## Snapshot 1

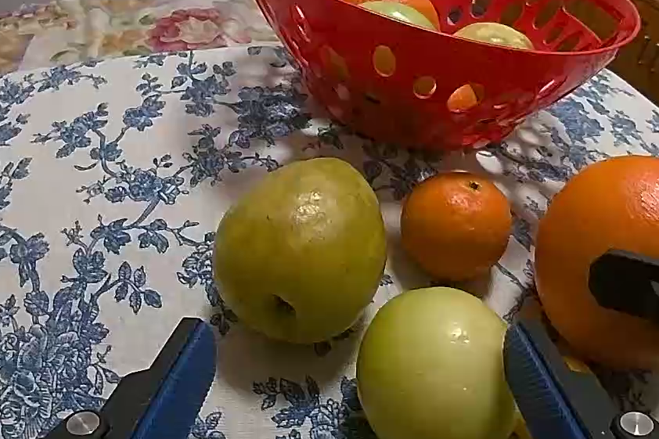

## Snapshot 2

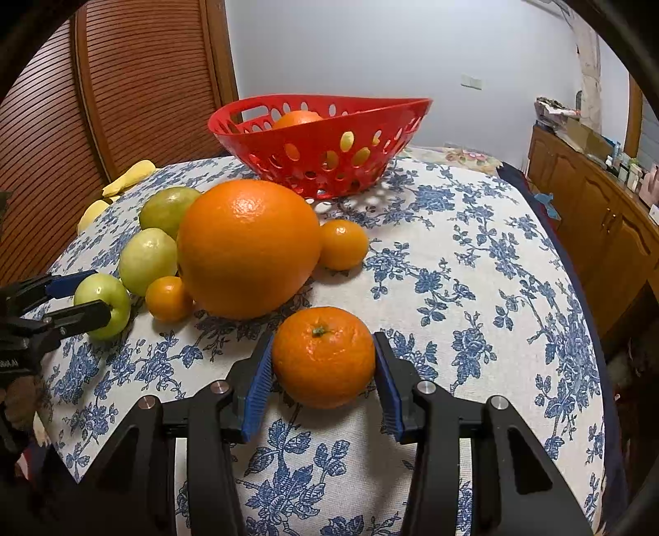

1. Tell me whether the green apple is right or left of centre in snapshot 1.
right
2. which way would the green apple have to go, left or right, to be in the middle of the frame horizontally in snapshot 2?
right
